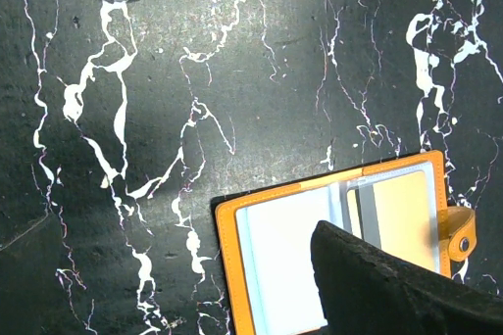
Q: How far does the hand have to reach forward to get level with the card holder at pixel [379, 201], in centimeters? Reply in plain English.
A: Moving straight along its axis, the tool tip reaches the level of the card holder at pixel [379, 201] after 8.0 centimeters.
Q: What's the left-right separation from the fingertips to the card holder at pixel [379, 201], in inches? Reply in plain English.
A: The arm's lateral step to align the jaws with the card holder at pixel [379, 201] is 4.9 inches right.
